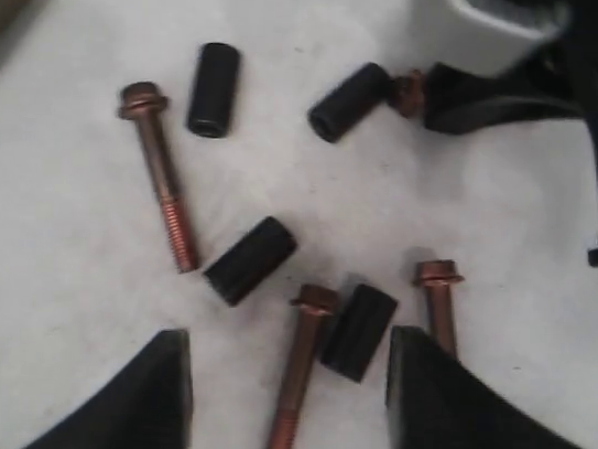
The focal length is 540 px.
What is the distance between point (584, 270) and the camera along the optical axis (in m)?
0.24

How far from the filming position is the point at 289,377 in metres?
0.20

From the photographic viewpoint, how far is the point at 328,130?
0.22m

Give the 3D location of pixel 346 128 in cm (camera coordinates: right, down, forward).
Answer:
(1.9, -3.9, 22.1)

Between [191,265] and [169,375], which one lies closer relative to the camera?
[169,375]

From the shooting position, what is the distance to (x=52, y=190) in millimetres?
207

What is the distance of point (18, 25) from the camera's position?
21.4cm

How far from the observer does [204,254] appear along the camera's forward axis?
21.3cm

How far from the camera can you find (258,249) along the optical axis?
0.20m

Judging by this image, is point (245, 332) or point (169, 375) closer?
point (169, 375)

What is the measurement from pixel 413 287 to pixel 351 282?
0.085ft

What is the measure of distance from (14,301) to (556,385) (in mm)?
216

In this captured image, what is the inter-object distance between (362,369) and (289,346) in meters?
0.03

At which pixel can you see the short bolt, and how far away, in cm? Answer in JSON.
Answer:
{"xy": [438, 302], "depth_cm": 21.7}

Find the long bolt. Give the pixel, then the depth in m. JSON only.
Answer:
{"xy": [162, 171], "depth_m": 0.204}

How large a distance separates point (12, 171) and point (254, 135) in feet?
0.31

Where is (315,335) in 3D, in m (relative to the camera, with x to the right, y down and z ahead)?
(0.006, 0.041, 0.204)

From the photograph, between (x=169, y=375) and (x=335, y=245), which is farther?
(x=335, y=245)

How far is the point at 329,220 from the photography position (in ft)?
0.73

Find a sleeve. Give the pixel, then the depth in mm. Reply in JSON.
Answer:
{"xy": [359, 332], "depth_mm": 203}
